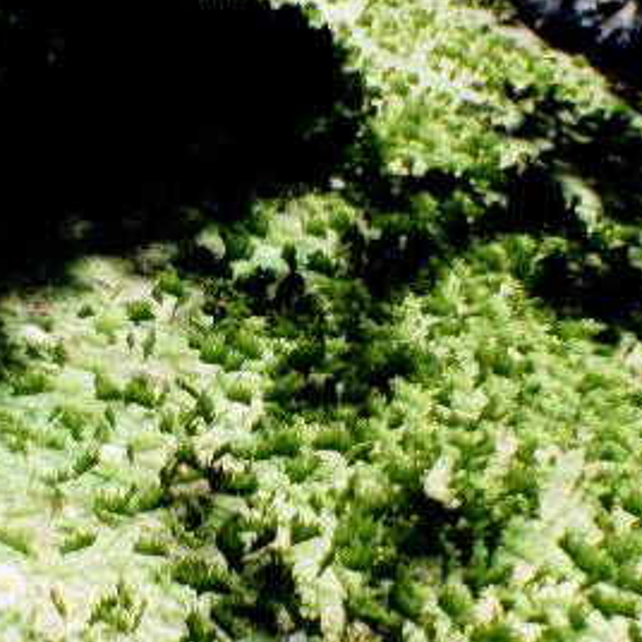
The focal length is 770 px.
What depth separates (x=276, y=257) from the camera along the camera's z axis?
312 cm

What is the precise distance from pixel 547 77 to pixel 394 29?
1.20m

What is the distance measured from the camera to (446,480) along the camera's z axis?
2.39 meters

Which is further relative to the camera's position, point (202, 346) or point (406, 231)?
point (406, 231)

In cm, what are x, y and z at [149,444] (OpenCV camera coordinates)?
(-49, 35, 209)

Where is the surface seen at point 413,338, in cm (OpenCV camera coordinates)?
(31, 7, 286)

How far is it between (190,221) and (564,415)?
5.26 feet

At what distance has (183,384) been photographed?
7.71 feet

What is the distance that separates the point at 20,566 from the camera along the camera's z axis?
169 centimetres

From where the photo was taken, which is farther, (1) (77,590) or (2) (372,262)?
(2) (372,262)

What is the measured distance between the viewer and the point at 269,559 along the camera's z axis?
1.97m

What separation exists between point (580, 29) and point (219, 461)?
6.05m

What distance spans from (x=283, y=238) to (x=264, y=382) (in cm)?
89

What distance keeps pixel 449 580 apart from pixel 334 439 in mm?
506

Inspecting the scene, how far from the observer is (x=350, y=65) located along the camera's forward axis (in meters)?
5.22

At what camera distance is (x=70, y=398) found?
2168 mm

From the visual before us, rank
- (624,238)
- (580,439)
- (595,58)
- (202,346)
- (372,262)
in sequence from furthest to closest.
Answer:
1. (595,58)
2. (624,238)
3. (372,262)
4. (580,439)
5. (202,346)

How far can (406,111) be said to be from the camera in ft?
15.3

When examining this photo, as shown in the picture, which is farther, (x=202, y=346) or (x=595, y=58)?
(x=595, y=58)

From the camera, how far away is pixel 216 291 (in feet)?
9.25

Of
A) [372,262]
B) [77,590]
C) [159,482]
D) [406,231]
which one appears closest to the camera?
[77,590]

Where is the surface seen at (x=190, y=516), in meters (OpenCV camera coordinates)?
(-0.34, 0.50, 1.93)

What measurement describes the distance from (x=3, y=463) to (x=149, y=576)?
50 cm
